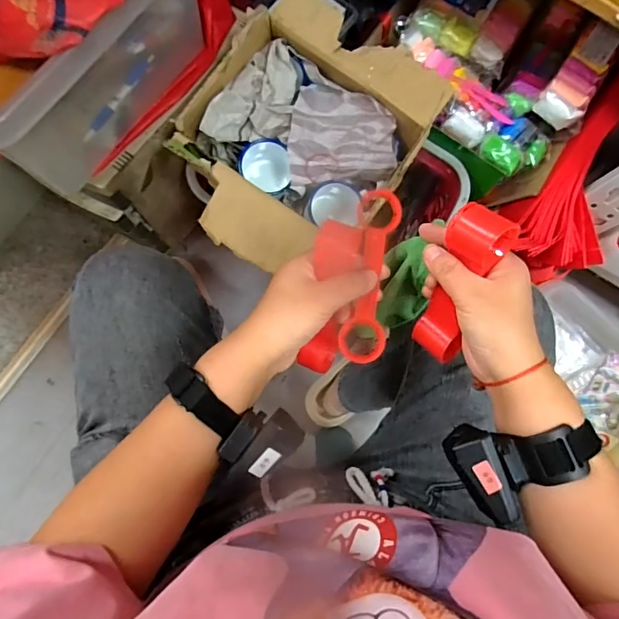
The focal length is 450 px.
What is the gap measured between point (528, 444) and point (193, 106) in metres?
0.528

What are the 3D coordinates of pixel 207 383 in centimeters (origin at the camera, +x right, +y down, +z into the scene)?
(-7.4, 5.4, 33.3)

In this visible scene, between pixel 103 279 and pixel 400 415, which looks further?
pixel 400 415

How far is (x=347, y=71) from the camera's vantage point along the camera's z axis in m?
0.575

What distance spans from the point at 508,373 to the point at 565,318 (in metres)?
0.584

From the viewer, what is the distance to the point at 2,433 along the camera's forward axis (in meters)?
0.882

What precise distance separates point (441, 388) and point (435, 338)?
0.389 feet

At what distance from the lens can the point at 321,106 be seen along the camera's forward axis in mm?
611

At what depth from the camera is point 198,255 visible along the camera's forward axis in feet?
3.109

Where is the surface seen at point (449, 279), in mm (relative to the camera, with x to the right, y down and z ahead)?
(108, -23, 346)

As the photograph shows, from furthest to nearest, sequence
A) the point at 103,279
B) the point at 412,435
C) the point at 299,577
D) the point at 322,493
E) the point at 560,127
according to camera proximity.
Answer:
the point at 560,127 → the point at 412,435 → the point at 103,279 → the point at 322,493 → the point at 299,577

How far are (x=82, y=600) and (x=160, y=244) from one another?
2.362ft

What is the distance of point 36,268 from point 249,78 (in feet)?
2.110

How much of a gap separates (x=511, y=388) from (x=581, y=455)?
0.062 meters

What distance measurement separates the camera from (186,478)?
326 mm

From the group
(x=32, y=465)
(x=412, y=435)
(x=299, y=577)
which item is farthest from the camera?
(x=32, y=465)

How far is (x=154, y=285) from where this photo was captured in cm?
45.7

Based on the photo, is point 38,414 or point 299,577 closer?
point 299,577

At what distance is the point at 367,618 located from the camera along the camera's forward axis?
208 mm

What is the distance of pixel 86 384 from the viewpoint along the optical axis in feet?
1.442

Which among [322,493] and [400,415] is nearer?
[322,493]

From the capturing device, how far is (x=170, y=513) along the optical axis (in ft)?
1.054

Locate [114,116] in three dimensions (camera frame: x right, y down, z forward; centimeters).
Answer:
(-25.7, -25.4, 59.2)
